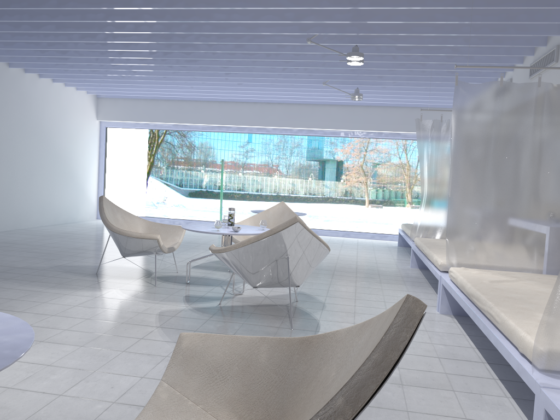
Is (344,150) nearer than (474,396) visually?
No

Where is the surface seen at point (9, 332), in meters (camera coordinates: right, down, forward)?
(-0.74, 0.33, 1.32)

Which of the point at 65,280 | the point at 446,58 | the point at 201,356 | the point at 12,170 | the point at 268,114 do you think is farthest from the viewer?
the point at 268,114

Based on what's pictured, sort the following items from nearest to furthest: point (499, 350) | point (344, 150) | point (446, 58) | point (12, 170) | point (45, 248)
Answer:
point (499, 350)
point (446, 58)
point (45, 248)
point (12, 170)
point (344, 150)

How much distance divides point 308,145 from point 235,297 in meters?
7.18

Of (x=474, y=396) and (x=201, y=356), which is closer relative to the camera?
(x=201, y=356)

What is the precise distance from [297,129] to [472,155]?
5619 mm

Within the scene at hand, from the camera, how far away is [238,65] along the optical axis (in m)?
6.33

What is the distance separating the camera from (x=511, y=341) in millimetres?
2266

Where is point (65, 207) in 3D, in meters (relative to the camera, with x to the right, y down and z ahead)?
(-3.93, -0.05, 8.89)

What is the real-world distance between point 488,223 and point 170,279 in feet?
9.32

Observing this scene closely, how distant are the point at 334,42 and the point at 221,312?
3098mm

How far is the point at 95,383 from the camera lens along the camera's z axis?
2254mm

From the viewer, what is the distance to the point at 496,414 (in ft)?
7.12

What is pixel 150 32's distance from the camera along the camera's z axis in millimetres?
5046

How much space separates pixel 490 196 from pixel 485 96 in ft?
2.56

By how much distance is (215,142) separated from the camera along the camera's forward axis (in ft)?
36.7

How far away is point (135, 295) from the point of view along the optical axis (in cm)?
394

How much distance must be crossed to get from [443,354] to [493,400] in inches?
23.8

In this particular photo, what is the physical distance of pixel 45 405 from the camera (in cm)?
202

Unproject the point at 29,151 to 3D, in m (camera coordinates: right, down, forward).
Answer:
(-4.04, -0.94, 7.81)

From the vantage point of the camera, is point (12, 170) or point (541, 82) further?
point (12, 170)

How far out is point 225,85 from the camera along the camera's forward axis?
7.80 meters
